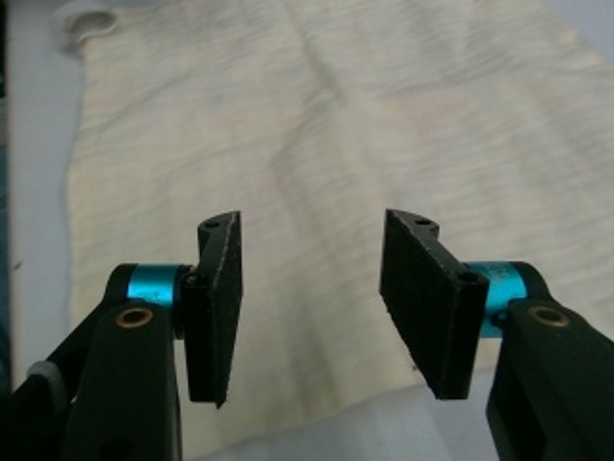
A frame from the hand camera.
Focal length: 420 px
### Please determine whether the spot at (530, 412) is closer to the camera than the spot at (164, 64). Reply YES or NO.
YES

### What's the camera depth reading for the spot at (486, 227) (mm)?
183

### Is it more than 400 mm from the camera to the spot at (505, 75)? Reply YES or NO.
NO

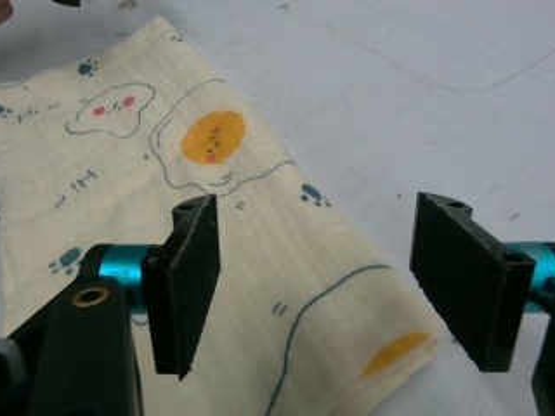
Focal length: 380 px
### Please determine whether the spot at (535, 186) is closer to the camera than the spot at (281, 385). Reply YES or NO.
NO

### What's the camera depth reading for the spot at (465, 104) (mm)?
188

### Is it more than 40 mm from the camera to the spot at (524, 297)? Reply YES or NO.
YES

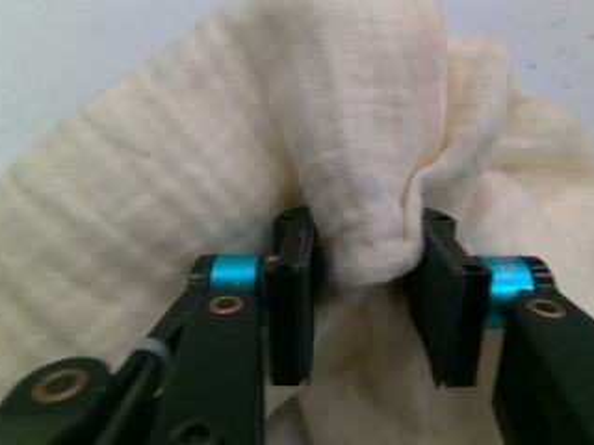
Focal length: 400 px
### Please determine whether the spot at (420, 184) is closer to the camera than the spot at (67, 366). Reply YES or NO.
NO

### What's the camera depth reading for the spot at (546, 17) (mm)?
221

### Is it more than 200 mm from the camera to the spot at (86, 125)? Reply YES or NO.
NO

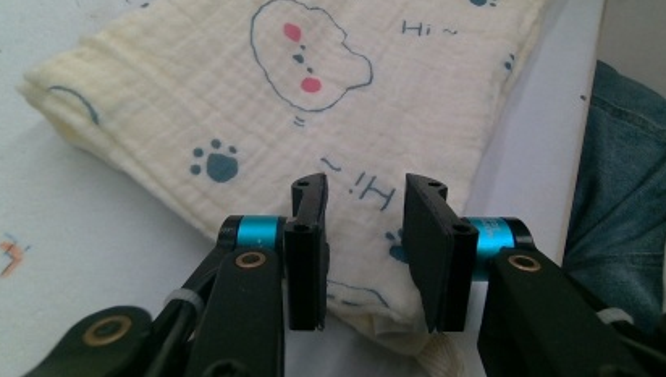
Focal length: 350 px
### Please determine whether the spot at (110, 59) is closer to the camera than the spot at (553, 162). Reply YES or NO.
YES

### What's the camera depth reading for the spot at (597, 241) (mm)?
247

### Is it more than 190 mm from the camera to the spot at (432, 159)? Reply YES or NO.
NO

